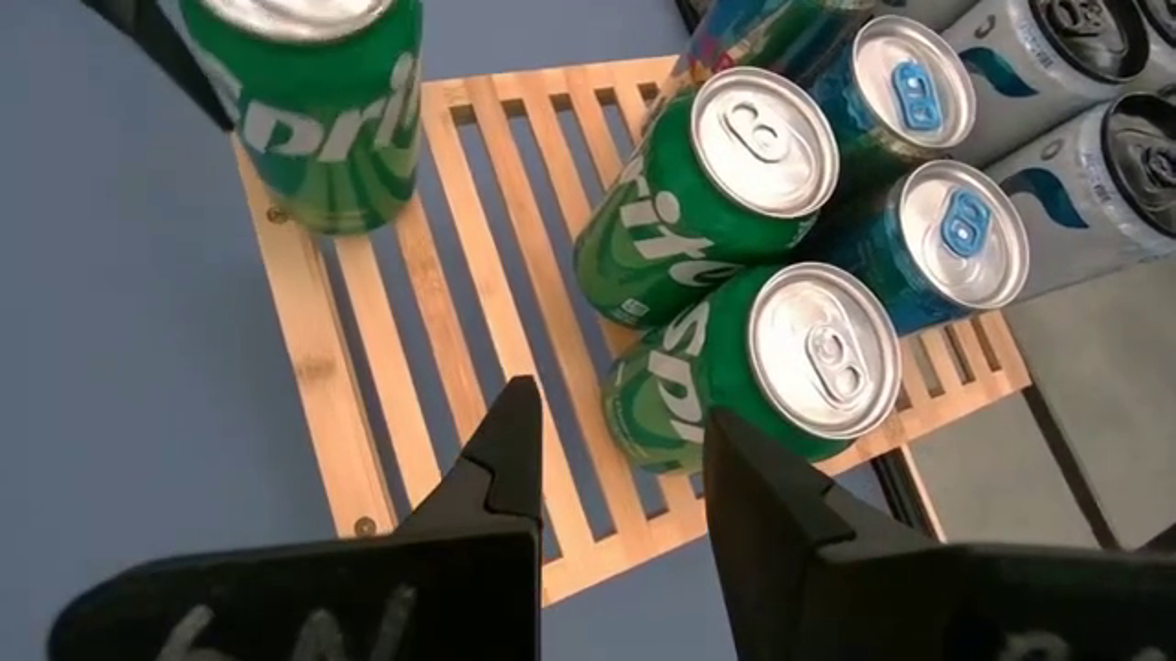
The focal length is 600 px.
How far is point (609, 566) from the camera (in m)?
0.262
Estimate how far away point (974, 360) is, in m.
0.358
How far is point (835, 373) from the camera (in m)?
0.174
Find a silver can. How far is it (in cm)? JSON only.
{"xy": [1088, 180], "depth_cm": 19.3}
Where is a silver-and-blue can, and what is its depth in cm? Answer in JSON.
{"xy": [928, 241], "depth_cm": 18.9}
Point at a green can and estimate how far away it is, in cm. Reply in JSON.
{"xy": [340, 184], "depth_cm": 20.6}
